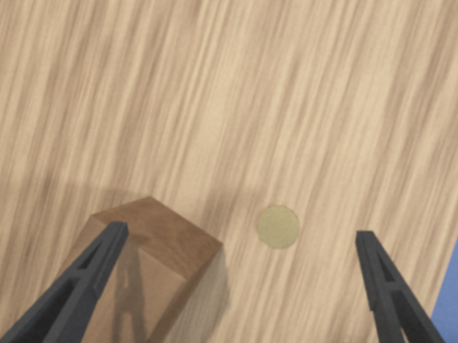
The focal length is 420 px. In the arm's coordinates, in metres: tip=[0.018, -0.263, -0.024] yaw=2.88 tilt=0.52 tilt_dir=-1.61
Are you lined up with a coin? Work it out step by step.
Coin: pixel (278, 226)
Going straight down, the gripper lands at: (263, 206)
Offset right in the image ~ 0.008 m
Offset up in the image ~ -0.009 m
Image right, in the arm's axes = (cos(yaw), sin(yaw)) = (cos(2.88), sin(2.88)) = (-0.966, 0.259)
Image up, in the arm's axes = (-sin(yaw), cos(yaw)) = (-0.259, -0.966)
Move = offset right * image right + offset up * image up = 0.008 * (-0.966, 0.259) + (-0.009) * (-0.259, -0.966) = (-0.005, 0.011) m
Target = tip + move = (0.018, -0.263) + (-0.005, 0.011) = (0.013, -0.252) m
Distance to move = sqrt((-0.005)**2 + 0.011**2) = 0.012 m
Lined up (within 0.02 m)? 0.012 < 0.02, so yes
